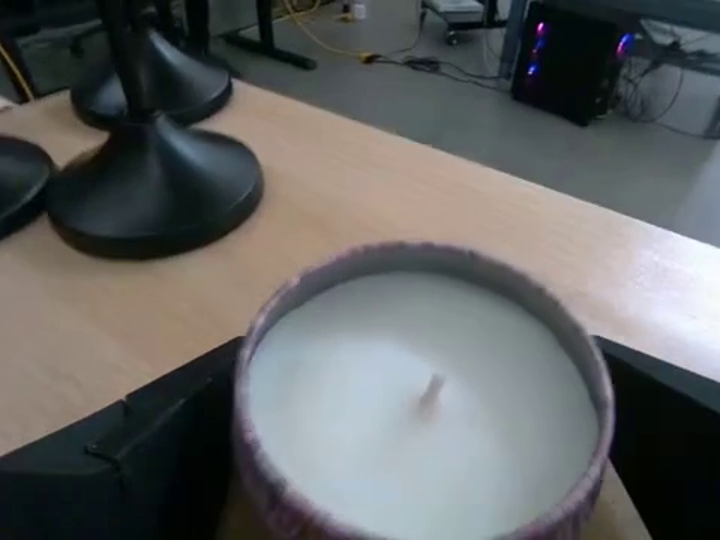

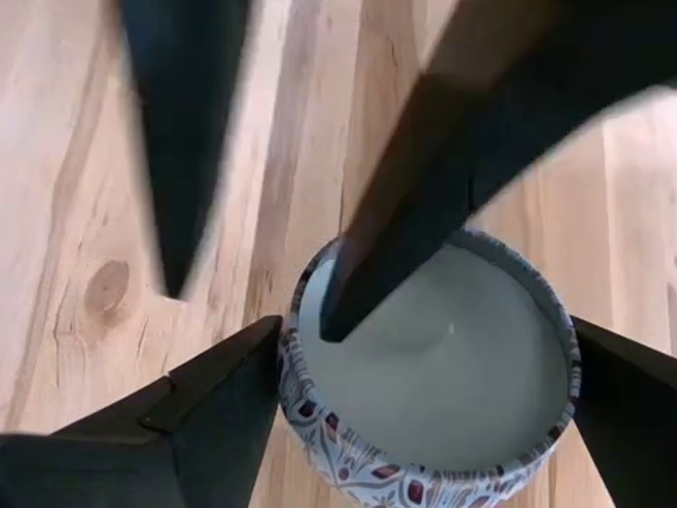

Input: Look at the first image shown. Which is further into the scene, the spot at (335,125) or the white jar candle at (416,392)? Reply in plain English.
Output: The spot at (335,125), it's more distant.
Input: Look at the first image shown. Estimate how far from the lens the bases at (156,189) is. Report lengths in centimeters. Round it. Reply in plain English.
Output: It's about 15 centimeters away.
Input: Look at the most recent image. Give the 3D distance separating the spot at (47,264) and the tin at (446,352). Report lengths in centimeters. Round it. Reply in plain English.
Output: Just about 22 centimeters.
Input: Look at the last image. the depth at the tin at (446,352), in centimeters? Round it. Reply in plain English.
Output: I'd estimate 9 centimeters.
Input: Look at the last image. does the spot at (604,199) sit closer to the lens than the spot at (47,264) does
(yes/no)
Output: No
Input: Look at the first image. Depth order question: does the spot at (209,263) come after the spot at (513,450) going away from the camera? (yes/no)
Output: Yes
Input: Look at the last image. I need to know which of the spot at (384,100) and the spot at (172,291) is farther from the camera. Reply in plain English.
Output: The farther one is the spot at (384,100).
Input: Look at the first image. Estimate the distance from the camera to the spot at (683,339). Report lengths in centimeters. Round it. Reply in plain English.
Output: 12 centimeters.
